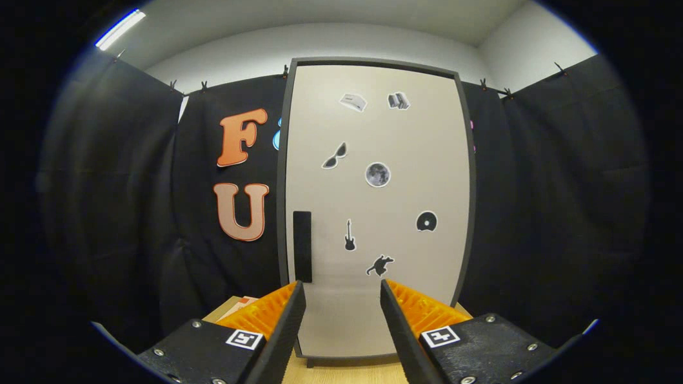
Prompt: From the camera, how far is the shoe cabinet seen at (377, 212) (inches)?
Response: 15.7 inches

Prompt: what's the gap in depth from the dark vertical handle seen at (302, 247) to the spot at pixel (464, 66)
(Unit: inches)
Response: 27.4 inches

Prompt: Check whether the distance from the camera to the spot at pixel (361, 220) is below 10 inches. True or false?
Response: False

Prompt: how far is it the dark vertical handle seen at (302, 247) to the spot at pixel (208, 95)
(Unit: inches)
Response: 46.6 inches

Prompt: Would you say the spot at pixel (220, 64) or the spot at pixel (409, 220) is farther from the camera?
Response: The spot at pixel (220, 64)

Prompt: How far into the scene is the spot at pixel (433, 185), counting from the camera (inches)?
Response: 15.6 inches

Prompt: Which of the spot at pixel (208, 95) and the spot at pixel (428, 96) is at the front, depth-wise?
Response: The spot at pixel (428, 96)

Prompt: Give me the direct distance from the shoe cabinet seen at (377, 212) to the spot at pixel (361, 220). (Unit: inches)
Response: 1.4 inches

